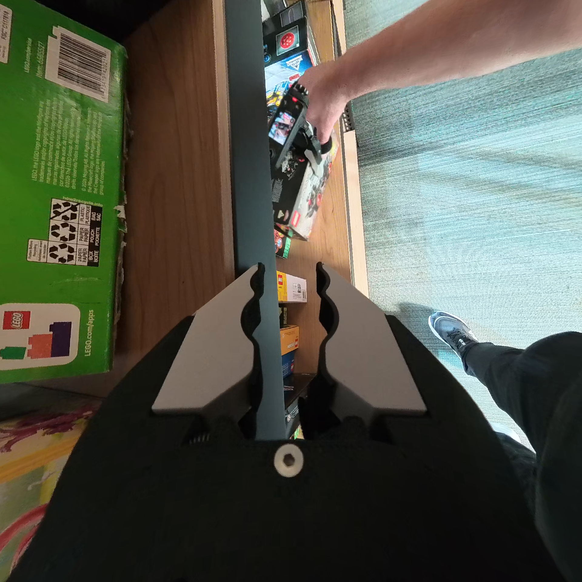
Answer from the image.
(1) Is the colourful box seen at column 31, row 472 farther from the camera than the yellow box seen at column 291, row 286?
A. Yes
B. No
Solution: B
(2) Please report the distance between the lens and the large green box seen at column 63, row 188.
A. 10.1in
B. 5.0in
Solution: B
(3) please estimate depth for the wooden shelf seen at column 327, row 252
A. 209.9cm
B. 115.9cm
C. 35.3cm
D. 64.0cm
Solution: D
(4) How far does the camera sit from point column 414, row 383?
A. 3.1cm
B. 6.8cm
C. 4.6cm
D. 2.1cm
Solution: B
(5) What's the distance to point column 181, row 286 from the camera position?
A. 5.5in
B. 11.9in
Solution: A
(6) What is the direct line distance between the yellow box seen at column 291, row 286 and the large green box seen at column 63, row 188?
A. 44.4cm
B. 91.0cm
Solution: A
